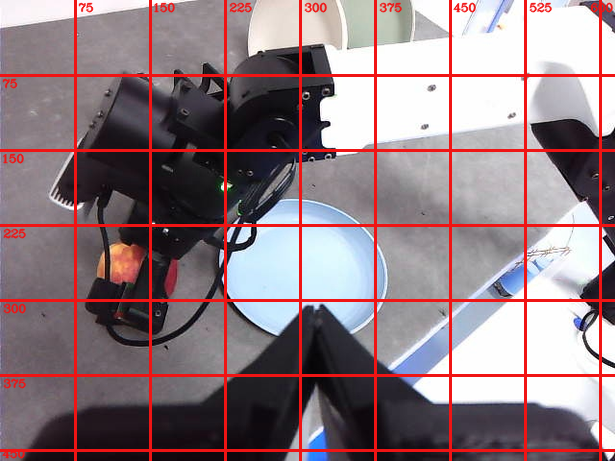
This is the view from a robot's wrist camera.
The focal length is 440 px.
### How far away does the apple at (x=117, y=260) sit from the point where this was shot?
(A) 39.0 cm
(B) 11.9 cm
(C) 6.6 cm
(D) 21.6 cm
(A)

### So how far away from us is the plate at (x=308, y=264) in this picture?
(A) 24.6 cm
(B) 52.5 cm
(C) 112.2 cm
(B)

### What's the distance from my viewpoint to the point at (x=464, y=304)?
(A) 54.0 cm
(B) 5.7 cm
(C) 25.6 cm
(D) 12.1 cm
(A)

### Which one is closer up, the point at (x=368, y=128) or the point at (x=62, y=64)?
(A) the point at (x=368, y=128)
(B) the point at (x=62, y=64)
(A)

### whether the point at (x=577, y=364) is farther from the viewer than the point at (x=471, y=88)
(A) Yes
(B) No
(A)

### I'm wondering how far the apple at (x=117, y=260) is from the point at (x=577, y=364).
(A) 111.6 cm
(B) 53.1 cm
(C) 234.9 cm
(B)

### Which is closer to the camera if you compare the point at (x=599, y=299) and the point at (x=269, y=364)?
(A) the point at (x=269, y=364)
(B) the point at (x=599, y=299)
(A)

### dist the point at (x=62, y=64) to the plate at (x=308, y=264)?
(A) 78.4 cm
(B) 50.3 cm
(B)

